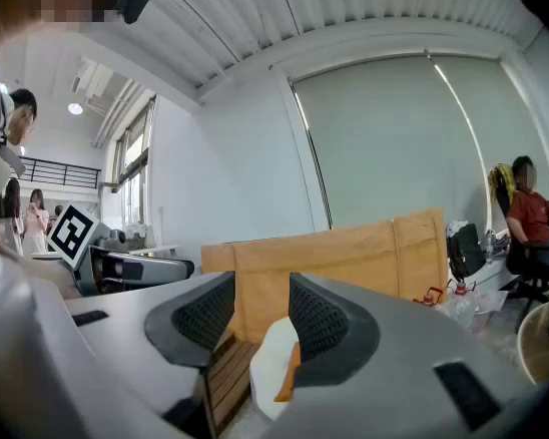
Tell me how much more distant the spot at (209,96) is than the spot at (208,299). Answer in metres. 1.29 m
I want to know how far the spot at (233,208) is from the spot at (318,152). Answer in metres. 0.90 m
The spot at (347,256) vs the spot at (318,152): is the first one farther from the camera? No
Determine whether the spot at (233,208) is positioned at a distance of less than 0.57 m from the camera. No
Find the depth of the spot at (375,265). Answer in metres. 0.91 m
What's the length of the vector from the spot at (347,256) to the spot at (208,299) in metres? 1.05 m
